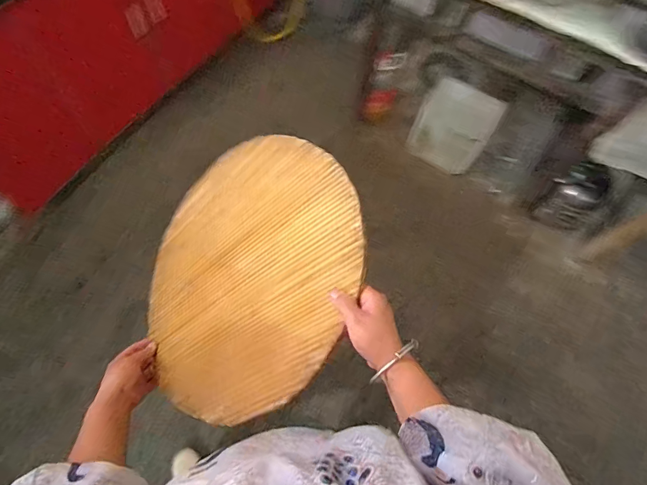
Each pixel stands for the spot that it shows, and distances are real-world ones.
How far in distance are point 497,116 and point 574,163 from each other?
365mm

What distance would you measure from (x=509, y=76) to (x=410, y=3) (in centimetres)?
49.6

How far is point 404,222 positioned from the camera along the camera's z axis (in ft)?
6.651

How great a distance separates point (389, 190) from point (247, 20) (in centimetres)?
111.0

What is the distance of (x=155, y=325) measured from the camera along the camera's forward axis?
68.8cm

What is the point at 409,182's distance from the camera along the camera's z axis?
1.944 m

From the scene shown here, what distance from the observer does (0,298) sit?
155.0 centimetres

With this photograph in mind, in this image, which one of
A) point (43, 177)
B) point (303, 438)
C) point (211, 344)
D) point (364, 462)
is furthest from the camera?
point (43, 177)

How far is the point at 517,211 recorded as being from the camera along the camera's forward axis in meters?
1.757

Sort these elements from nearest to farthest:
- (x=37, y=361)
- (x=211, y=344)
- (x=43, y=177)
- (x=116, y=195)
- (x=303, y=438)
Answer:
(x=303, y=438)
(x=211, y=344)
(x=37, y=361)
(x=43, y=177)
(x=116, y=195)

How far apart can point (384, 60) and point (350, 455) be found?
5.511 feet

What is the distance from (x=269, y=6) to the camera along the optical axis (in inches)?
76.59

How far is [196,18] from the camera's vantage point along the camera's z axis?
1694 millimetres

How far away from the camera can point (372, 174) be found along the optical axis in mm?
2004

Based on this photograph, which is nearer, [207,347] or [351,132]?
[207,347]

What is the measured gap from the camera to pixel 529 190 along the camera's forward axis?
1.704 metres

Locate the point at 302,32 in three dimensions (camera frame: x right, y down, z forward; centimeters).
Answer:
(-11.2, -113.5, 205.5)

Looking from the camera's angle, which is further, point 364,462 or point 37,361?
point 37,361

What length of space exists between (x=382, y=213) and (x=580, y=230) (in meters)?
0.891

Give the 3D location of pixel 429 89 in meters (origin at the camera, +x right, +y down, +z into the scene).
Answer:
(0.470, -0.677, 1.685)

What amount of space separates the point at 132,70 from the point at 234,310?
1.513 metres

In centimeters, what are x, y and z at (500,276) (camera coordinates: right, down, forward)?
(80.6, 15.2, 172.2)

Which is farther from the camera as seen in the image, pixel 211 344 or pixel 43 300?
pixel 43 300
